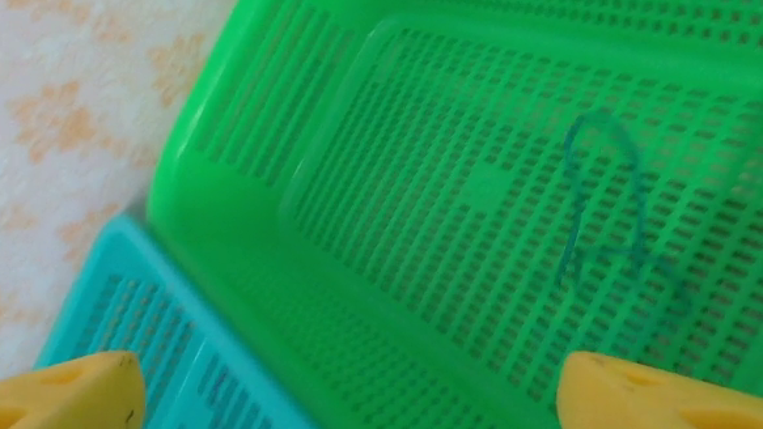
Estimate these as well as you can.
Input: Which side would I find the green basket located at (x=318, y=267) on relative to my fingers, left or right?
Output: Should be left.
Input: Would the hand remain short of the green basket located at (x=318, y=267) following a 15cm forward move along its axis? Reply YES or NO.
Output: YES
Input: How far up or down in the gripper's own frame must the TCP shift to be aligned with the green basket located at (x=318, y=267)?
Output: Move the gripper 13.3cm down.
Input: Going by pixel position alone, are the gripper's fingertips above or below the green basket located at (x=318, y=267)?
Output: The gripper's fingertips appear below the green basket located at (x=318, y=267) in the 2D image.
